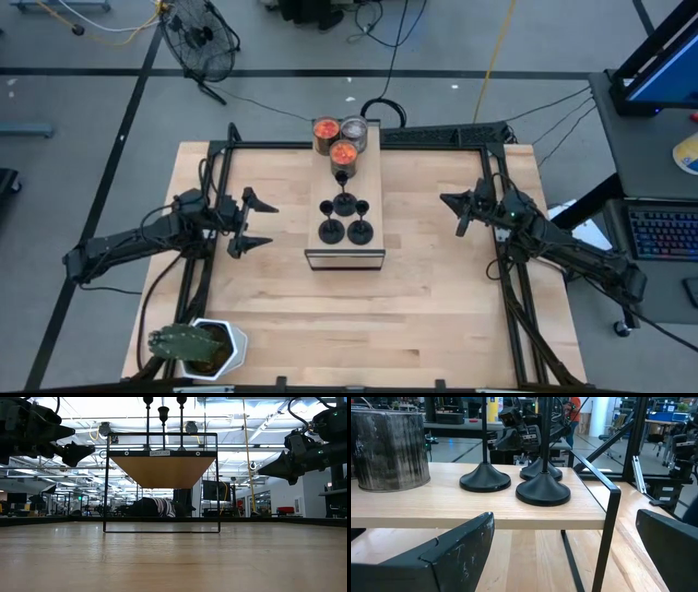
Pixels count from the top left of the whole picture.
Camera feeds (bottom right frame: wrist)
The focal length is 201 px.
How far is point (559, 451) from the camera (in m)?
1.116
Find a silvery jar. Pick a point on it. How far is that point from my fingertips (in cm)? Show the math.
Where the fingertips would meet: at (564, 518), depth ≈ 11.0 cm
Silvery jar: at (388, 447), depth ≈ 21.6 cm
Forward = object depth - fingertip depth = 21.6 - 11.0 = 10.6 cm
Right of the fingertips ≈ -18.1 cm
Down from the fingertips ≈ -5.8 cm
Straight-line distance = √(forward² + right² + down²) = √(10.6² + (-18.1)² + (-5.8)²) = 21.8 cm
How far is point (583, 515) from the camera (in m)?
0.206
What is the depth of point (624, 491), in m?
0.697
